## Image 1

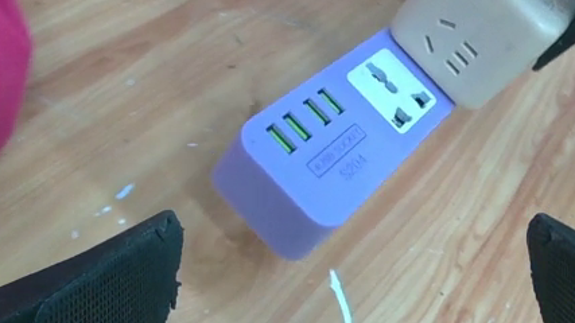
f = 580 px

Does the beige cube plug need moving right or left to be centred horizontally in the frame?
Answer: left
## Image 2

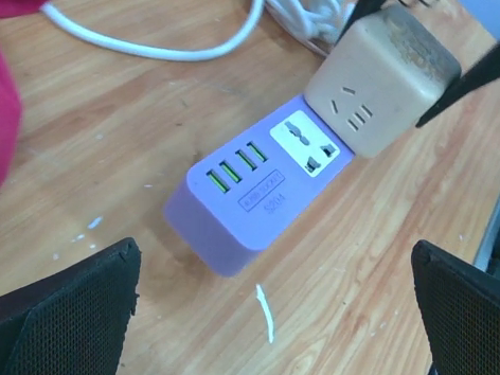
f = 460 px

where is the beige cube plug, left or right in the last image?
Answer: right
